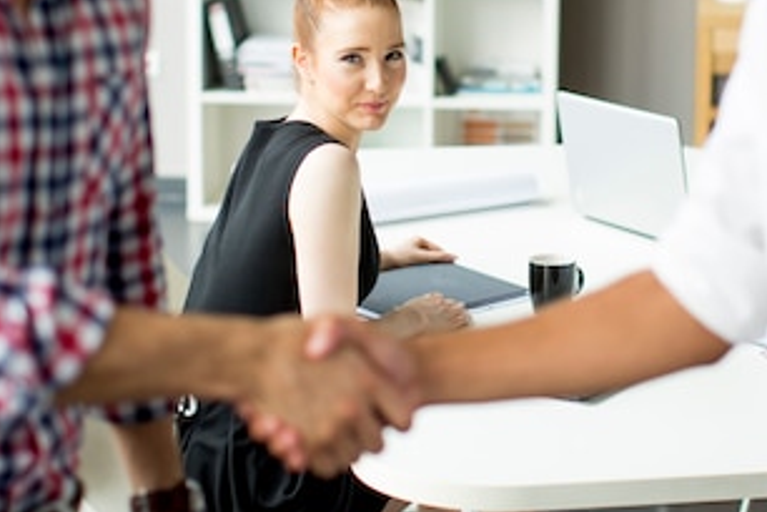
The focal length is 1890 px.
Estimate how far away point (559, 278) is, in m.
2.885
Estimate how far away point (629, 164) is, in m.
3.457
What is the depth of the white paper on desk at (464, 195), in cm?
364.5
